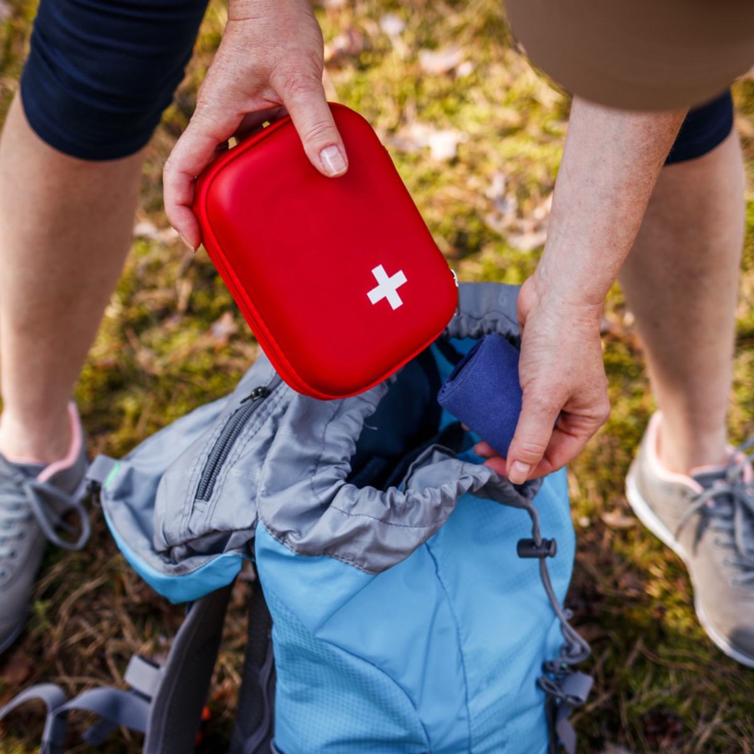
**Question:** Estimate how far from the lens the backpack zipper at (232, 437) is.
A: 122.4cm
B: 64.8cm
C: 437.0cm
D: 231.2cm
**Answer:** B

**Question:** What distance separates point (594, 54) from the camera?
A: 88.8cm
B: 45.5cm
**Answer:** B

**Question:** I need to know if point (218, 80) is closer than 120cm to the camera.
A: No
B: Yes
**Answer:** B

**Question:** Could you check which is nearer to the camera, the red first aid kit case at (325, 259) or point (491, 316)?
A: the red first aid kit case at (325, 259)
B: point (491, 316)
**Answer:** A

